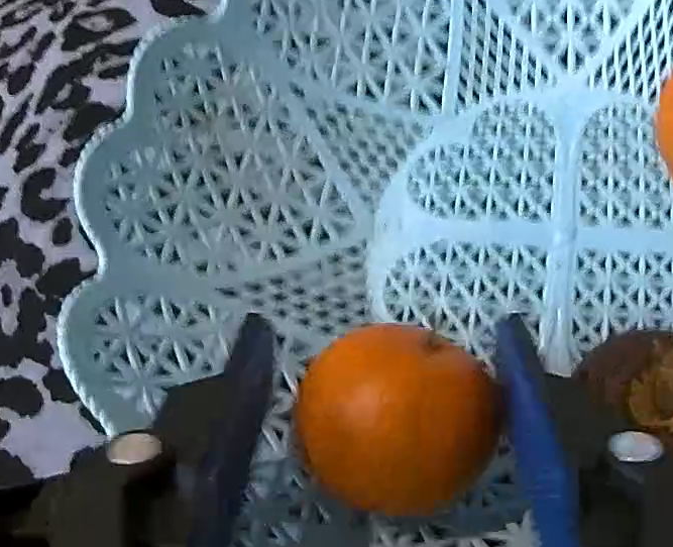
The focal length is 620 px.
1. How far does the point at x=347, y=43 sit from the point at x=57, y=65 in m?
Around 0.205 metres.
2. Estimate, in the real 3D scene, the distance from the point at x=465, y=384 to the point at x=629, y=108. Give it in m.
Around 0.109 metres.
3. What is the depth value of the point at x=606, y=138 in m?
Around 0.163 metres.
4. The point at x=333, y=432 — depth in m?
Around 0.104 metres.
5. distance the point at x=333, y=432 and the point at x=606, y=138
Give it in m.
Around 0.118 metres.
6. Please report the distance between the lens and the point at x=629, y=108. Give it in m.
Around 0.164 metres.
